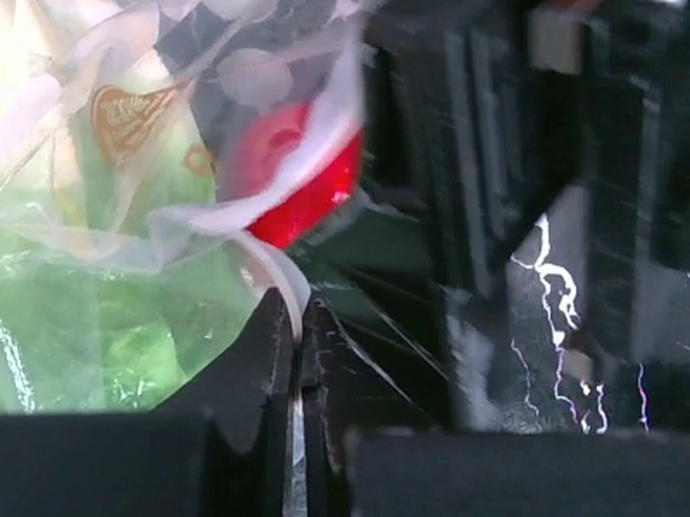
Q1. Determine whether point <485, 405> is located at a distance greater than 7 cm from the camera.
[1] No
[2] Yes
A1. 2

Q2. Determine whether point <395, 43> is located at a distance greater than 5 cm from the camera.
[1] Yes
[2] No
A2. 1

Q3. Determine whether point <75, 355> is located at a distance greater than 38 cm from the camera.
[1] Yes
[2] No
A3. 2

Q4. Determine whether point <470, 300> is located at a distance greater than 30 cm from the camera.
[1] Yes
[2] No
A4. 2

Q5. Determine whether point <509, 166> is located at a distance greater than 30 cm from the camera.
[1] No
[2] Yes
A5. 1

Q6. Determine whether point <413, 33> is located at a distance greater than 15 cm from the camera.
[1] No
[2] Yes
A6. 1

